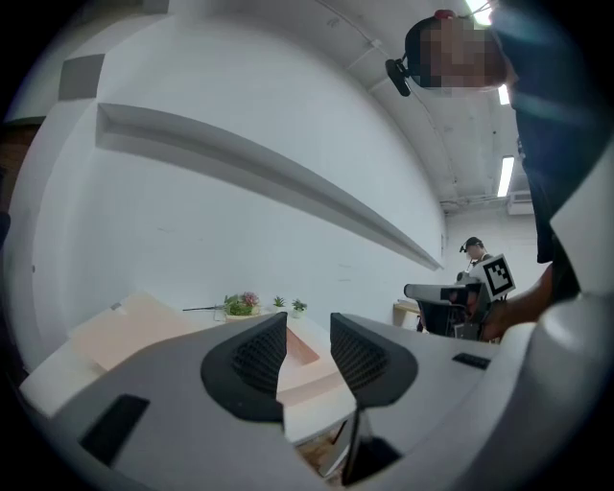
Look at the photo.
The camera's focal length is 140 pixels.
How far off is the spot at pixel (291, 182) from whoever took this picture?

The depth is 796 mm.

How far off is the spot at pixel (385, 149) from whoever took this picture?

The depth is 1187 mm.

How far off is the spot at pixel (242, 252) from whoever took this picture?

The depth is 643 mm.

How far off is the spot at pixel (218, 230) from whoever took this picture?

The depth is 585 mm.

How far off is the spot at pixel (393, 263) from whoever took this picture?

The depth is 1479 mm.

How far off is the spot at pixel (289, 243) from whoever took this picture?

The depth is 782 mm.

